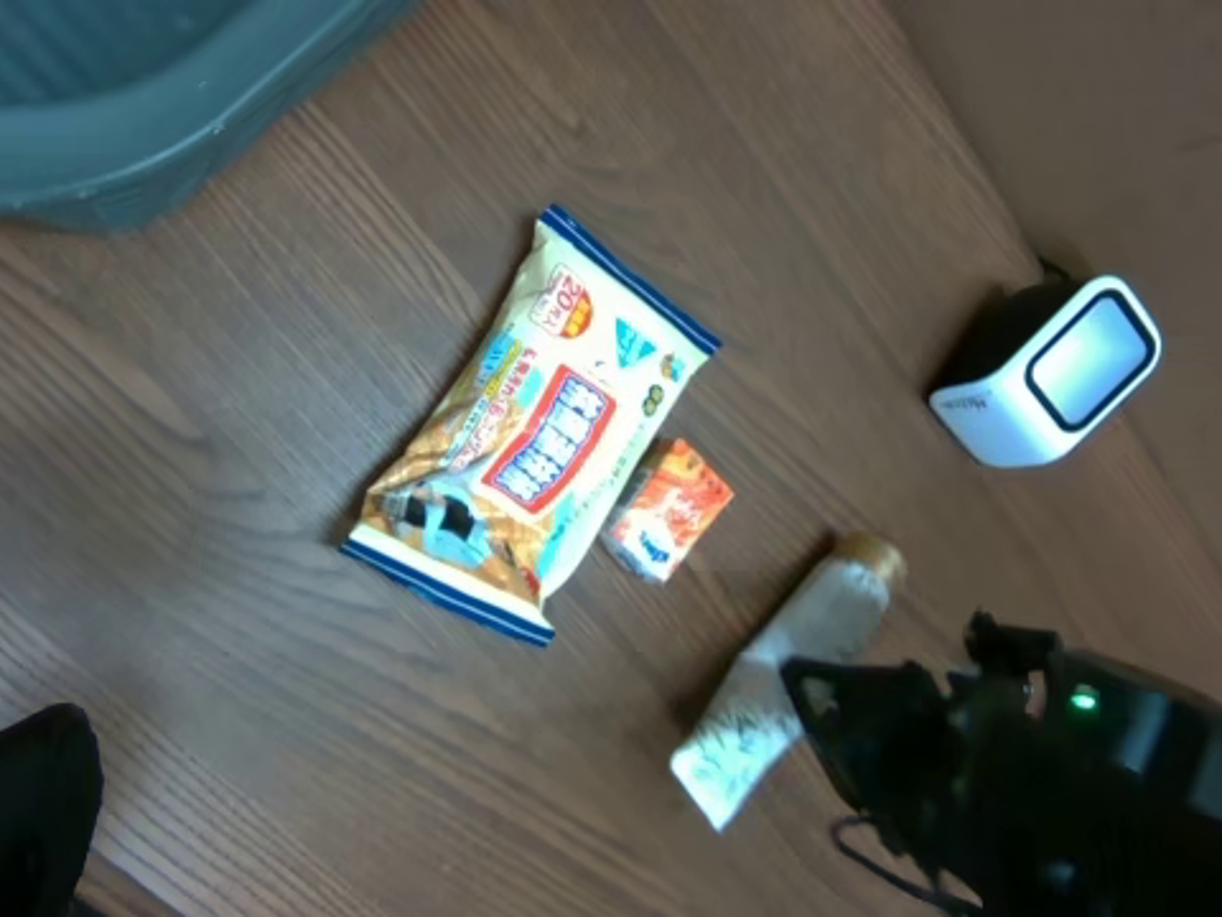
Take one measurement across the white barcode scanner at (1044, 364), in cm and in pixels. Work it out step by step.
True span ≈ 11.0 cm
Edge pixels: (987, 308), (1101, 421)
Apparent span = √((1101 - 987)² + (421 - 308)²) = 161 px
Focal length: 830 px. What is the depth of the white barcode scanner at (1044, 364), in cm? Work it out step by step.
Depth = focal length × true span / apparent span = 830 × 11.0 / 161 = 56.7 cm
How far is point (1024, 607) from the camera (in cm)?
65.0
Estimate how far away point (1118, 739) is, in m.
0.332
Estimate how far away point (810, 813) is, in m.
0.577
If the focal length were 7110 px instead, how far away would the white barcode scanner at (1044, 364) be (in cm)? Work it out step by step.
Depth = focal length × true span / apparent span = 7110 × 11.0 / 161 = 485.8 cm
